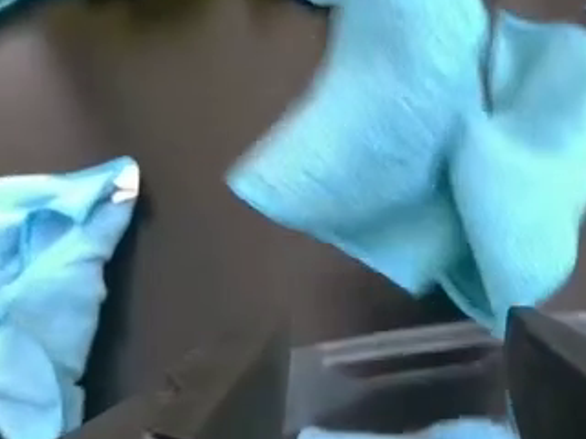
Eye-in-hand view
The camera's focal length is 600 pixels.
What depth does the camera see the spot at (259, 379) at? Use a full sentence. In camera coordinates, the spot at (259, 379) has a depth of 8.0 centimetres.
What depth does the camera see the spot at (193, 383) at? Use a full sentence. In camera coordinates, the spot at (193, 383) has a depth of 7.4 centimetres.
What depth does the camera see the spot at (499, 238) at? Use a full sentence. In camera coordinates, the spot at (499, 238) has a depth of 18.3 centimetres.
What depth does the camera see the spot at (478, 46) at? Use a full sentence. In camera coordinates, the spot at (478, 46) has a depth of 19.6 centimetres.
